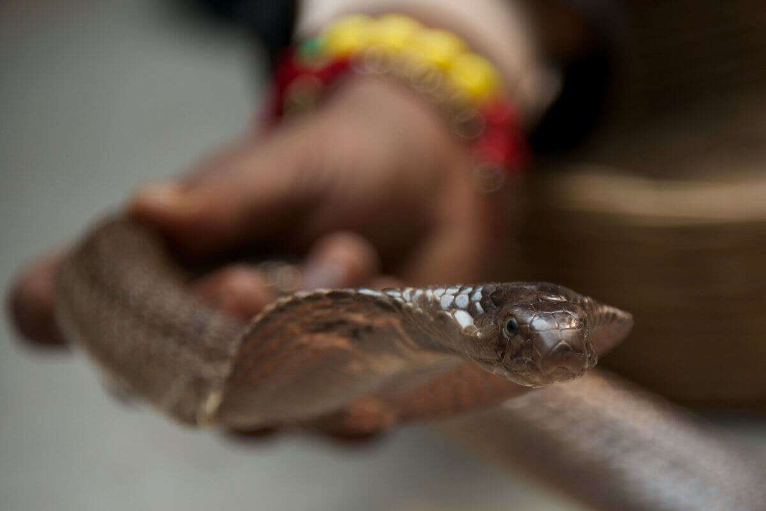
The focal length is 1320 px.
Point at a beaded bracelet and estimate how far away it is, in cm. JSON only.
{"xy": [417, 71], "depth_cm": 39.1}
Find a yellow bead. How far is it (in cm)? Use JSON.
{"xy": [393, 32], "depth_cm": 39.2}
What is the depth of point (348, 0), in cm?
40.7
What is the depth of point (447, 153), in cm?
38.4
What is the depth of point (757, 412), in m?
0.41
